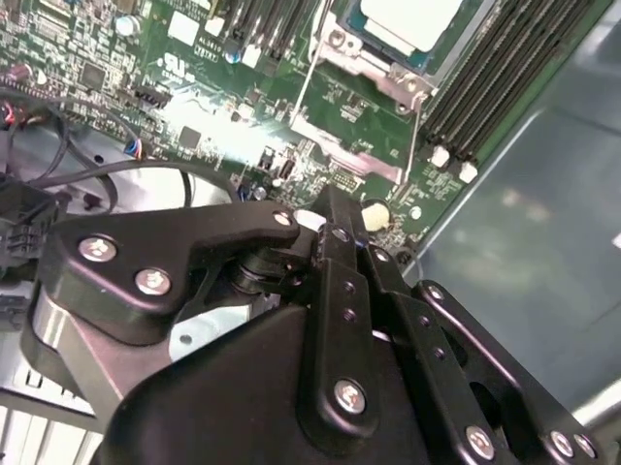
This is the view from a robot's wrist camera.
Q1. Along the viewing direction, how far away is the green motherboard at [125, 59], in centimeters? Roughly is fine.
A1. 21

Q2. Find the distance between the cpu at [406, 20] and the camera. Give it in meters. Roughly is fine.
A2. 0.19

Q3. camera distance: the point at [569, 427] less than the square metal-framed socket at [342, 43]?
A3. yes

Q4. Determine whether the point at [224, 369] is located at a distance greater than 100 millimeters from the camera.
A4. no

